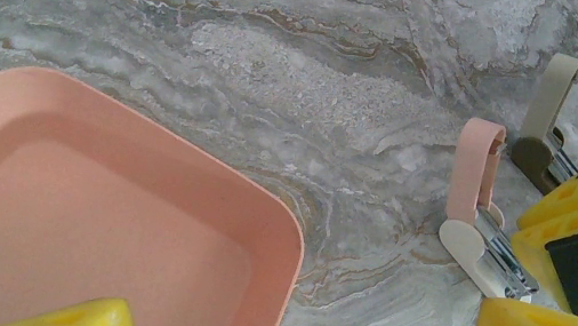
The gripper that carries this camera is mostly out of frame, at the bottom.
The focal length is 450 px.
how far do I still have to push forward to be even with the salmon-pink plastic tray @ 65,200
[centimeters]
9.1 cm
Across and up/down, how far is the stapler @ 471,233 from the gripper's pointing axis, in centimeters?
Right: 8.9 cm, down: 6.9 cm
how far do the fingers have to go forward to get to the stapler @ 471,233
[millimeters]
129 mm
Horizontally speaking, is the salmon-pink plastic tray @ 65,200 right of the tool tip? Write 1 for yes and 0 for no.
0
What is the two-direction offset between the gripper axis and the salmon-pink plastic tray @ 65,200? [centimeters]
Left: 10.0 cm, down: 2.6 cm
